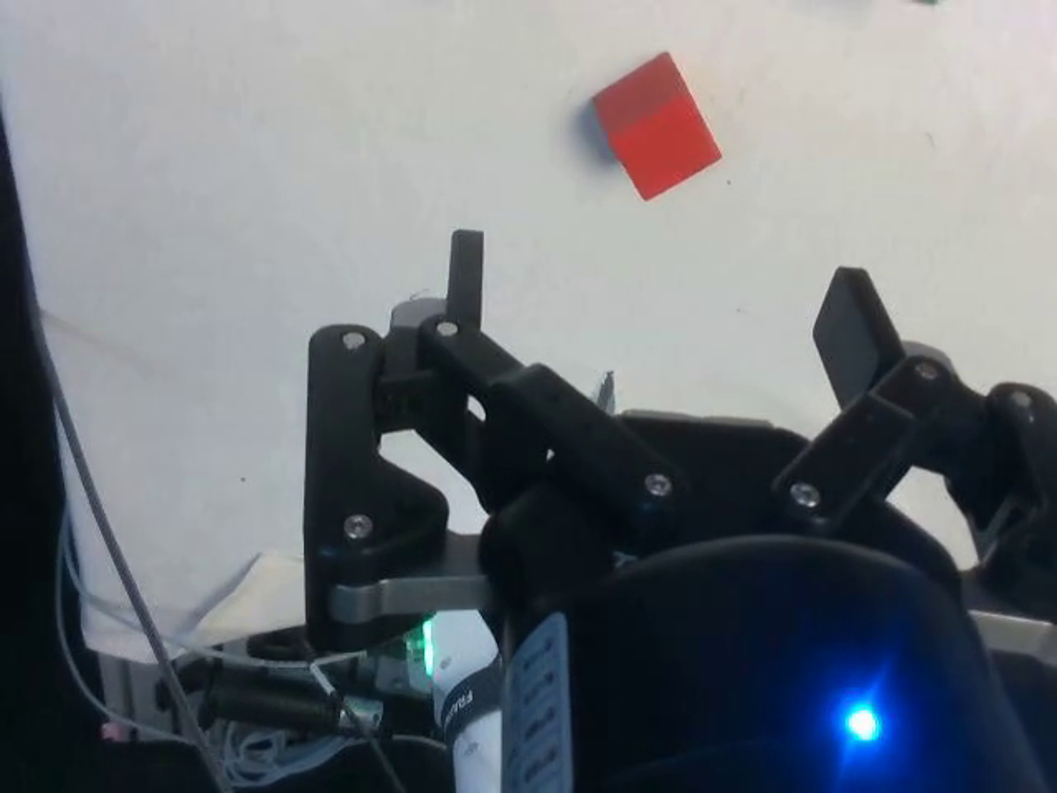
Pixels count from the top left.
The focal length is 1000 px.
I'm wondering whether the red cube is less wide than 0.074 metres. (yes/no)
yes
